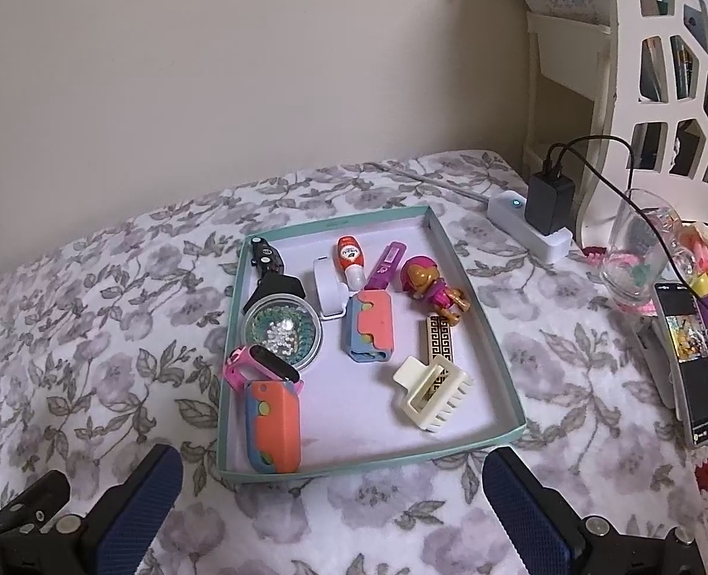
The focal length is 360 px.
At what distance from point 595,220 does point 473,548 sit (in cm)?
41.7

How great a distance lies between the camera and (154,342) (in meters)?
0.37

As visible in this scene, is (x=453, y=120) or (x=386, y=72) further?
(x=453, y=120)

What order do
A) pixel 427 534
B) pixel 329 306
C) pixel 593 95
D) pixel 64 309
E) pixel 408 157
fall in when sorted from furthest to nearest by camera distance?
pixel 408 157
pixel 64 309
pixel 593 95
pixel 329 306
pixel 427 534

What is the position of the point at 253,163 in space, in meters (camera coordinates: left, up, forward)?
(0.171, 0.223, 0.597)

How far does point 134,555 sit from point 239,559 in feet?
0.64

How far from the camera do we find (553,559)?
5.6cm

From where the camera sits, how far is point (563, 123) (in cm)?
57.9

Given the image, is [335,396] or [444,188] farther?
[444,188]

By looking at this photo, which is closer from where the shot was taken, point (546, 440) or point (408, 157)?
point (546, 440)

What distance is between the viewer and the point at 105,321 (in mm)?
409

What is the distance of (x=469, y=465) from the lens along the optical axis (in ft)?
0.78

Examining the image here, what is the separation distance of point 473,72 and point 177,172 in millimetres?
558

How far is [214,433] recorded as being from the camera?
0.28 m

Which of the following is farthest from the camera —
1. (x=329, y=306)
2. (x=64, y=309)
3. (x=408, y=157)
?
(x=408, y=157)

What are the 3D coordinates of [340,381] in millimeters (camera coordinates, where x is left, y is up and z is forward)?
(11, -80, 304)

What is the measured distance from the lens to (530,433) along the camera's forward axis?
0.25 m

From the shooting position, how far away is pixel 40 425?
0.29 m

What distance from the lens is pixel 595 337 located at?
30.5 centimetres

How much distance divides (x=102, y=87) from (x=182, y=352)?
20.35 inches

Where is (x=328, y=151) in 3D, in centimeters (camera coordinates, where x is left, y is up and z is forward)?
(4.3, 24.3, 61.4)

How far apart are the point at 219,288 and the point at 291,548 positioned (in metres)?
0.31

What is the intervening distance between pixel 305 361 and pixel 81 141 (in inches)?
24.80
